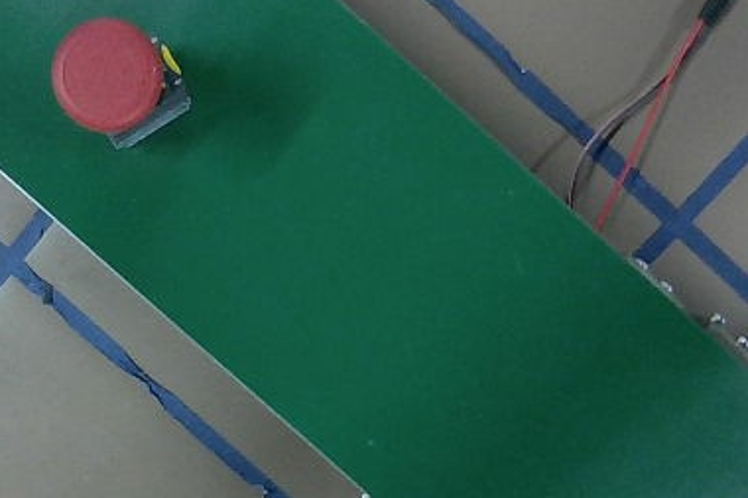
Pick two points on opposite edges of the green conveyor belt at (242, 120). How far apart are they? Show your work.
Physical size ≈ 14.5 cm
Edge pixels: (114, 266), (343, 6)
Apparent size = √((343 − 114)² + (266 − 6)²) = 346 px
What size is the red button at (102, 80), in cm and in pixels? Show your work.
Physical size ≈ 3.9 cm
Edge pixels: (69, 114), (147, 36)
Apparent size = √((147 − 69)² + (114 − 36)²) = 110 px
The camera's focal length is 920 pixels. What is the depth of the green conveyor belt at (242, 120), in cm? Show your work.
Distance = focal length × physical size ÷ apparent size = 920 × 14.5 ÷ 346 = 38.6 cm
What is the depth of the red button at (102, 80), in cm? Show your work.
Distance = focal length × physical size ÷ apparent size = 920 × 3.9 ÷ 110 = 32.6 cm
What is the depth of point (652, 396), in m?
0.39
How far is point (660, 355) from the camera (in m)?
0.39
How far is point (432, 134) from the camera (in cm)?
38.1
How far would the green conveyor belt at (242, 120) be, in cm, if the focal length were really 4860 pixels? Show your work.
Distance = focal length × physical size ÷ apparent size = 4860 × 14.5 ÷ 346 = 203.7 cm
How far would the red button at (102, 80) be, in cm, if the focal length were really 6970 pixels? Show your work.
Distance = focal length × physical size ÷ apparent size = 6970 × 3.9 ÷ 110 = 247.1 cm
